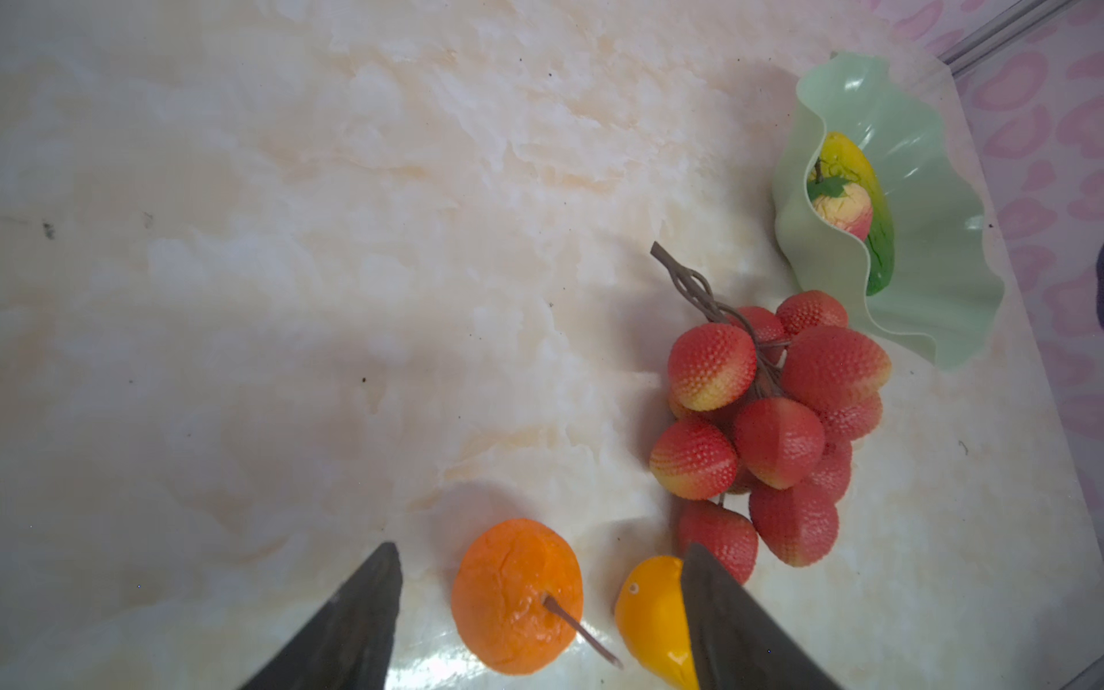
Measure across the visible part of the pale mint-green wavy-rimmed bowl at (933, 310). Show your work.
Actual size ~ 20.8 cm
Opposite edges: (808, 74), (950, 367)
Size in pixels = sqrt((950 - 808)**2 + (367 - 74)**2) = 326 px
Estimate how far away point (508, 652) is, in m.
0.131
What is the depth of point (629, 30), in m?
0.287
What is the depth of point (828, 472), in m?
0.193
